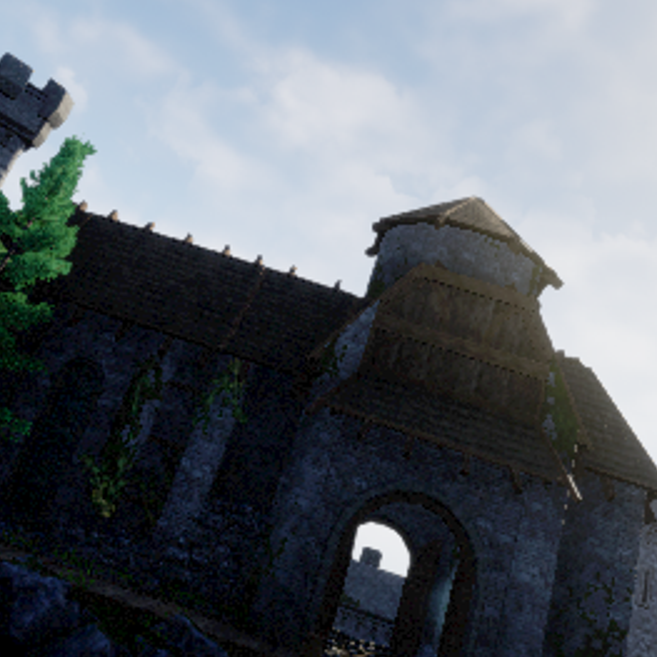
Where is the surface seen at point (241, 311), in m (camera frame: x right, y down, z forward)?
(-2.51, -0.67, 23.93)

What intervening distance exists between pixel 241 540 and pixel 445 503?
18.8ft

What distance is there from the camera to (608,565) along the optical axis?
869 inches

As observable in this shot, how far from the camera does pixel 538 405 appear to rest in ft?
65.4

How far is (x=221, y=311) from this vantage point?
78.2 ft

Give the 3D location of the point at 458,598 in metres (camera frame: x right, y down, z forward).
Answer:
(2.95, 5.74, 19.45)

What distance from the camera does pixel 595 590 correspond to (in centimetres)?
2192

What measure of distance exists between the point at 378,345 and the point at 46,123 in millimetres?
27552

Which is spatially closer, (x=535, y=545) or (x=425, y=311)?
(x=535, y=545)

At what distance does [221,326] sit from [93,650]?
10.3 metres

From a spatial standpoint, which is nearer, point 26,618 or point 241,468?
point 26,618

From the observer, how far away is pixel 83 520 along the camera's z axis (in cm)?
2206

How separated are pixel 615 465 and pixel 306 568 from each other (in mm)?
8856

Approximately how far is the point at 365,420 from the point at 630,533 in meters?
8.36

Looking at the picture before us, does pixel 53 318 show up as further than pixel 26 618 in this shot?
Yes

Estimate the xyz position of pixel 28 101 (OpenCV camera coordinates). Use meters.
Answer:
(-15.17, -11.58, 39.65)

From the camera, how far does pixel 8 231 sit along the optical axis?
21.0 meters

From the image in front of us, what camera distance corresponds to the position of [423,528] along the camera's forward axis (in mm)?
30557

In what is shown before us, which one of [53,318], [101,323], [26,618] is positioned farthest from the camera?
[101,323]

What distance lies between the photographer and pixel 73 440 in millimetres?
22641

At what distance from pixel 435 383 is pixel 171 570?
26.3 ft

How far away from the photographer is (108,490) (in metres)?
22.1

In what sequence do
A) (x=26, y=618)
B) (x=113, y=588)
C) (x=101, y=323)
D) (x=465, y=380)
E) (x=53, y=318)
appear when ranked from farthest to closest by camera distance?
1. (x=101, y=323)
2. (x=53, y=318)
3. (x=465, y=380)
4. (x=113, y=588)
5. (x=26, y=618)
